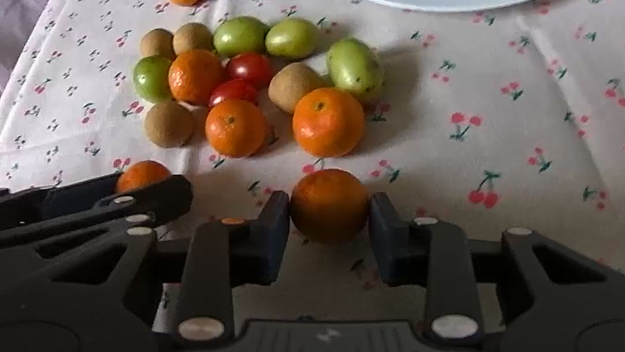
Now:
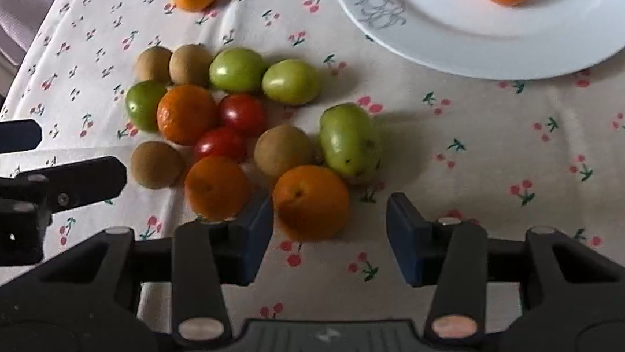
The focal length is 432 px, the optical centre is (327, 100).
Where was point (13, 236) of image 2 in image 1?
moved
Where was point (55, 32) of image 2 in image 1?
[43, 44]
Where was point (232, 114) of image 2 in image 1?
[241, 70]
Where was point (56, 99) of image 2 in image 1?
[52, 98]
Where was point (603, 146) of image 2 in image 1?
[571, 51]
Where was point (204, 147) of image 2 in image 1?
[218, 100]
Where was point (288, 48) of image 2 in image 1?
[282, 18]
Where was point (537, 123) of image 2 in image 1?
[512, 42]
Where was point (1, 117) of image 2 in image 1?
out of view
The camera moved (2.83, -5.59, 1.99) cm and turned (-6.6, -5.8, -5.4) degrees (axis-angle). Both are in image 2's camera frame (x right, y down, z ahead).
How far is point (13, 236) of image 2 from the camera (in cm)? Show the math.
Match in image 1: it moved, so can't triangulate
Estimated depth ≈ 10.2 cm
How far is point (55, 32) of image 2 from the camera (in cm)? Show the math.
Match in image 1: (43, 44)
Lens distortion: too large to triangulate
Estimated depth ≈ 35.8 cm
